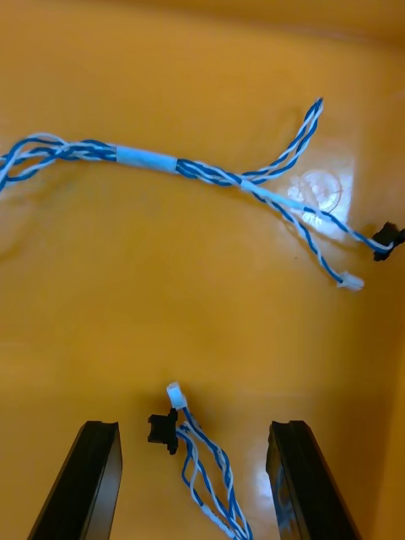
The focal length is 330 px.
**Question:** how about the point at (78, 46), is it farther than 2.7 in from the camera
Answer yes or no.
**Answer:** yes

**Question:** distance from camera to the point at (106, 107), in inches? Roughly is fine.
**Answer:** 4 in

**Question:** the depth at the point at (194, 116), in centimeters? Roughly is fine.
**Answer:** 11 cm

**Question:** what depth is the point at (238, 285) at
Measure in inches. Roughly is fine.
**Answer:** 5 in

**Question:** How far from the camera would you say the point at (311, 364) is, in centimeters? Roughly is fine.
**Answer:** 13 cm

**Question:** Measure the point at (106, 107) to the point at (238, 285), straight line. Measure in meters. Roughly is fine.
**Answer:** 0.08 m

